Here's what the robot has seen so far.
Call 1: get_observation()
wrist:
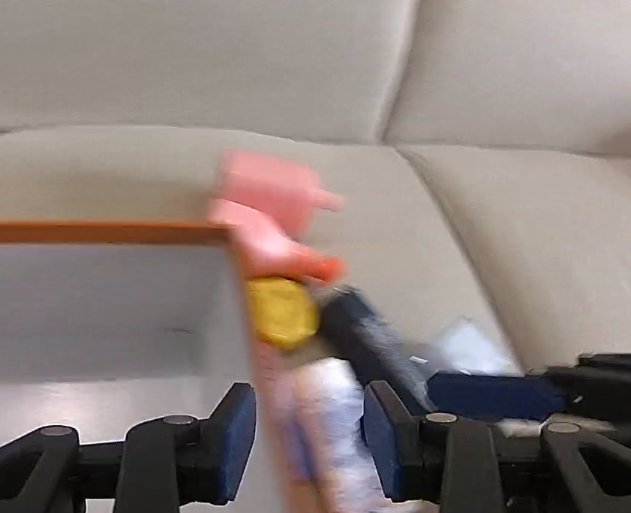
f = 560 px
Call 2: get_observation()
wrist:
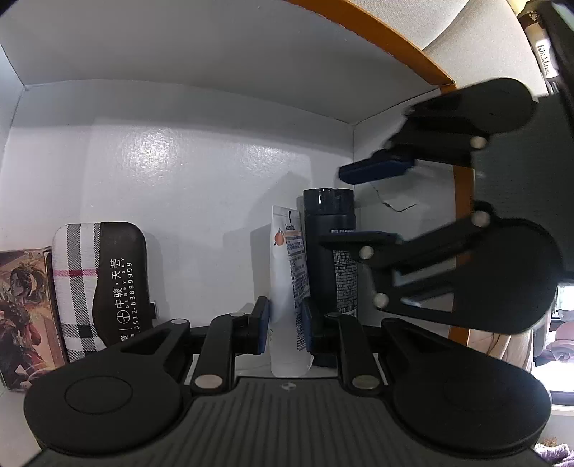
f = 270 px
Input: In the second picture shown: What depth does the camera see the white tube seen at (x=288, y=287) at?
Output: 139 millimetres or so.
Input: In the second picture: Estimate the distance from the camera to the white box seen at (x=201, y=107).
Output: Around 159 millimetres.
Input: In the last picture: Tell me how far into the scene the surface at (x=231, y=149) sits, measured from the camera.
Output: 170 millimetres, roughly.
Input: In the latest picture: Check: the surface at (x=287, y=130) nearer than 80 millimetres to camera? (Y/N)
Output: N
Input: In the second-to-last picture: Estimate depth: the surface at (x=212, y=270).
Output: About 304 millimetres from the camera.
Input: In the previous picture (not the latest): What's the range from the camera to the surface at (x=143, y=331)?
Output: Its depth is about 333 millimetres.
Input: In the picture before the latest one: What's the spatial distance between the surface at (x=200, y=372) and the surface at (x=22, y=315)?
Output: It's about 114 millimetres.
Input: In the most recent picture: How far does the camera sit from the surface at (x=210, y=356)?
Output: It's 73 millimetres away.
